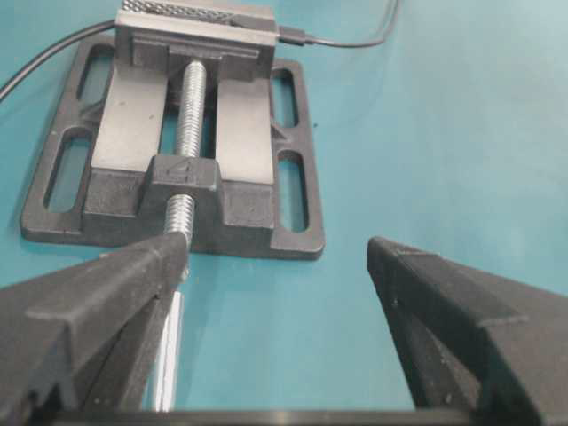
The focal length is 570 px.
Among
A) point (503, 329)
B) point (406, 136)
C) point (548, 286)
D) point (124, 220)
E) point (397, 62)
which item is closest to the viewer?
point (503, 329)

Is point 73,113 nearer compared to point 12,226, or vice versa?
point 12,226

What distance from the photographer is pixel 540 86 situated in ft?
1.638

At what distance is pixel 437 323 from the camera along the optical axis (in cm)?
11.7

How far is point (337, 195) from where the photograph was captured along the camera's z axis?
0.365m

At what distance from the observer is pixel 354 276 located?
0.325 m

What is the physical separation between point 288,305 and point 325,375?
4.2 centimetres

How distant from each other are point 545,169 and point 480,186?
0.215 feet

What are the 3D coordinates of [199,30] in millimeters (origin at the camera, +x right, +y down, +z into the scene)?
(-47, -112, 354)

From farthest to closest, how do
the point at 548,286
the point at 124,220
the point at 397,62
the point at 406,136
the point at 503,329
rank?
the point at 397,62
the point at 406,136
the point at 548,286
the point at 124,220
the point at 503,329

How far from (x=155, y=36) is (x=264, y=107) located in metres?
0.080

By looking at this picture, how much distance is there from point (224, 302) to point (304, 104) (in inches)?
6.83

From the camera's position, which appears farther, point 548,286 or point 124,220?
point 548,286

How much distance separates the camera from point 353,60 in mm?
472

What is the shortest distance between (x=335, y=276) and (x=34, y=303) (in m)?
0.241

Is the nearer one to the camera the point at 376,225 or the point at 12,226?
the point at 12,226

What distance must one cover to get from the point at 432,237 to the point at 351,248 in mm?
58

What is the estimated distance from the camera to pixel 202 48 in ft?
1.167

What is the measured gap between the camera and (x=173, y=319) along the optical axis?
0.804ft

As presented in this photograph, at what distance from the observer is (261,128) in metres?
0.348

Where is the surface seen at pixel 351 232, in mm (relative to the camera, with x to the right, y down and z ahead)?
(47, 14, 346)

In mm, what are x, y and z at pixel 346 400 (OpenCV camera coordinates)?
(35, 94, 276)

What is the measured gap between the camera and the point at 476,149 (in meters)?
0.424
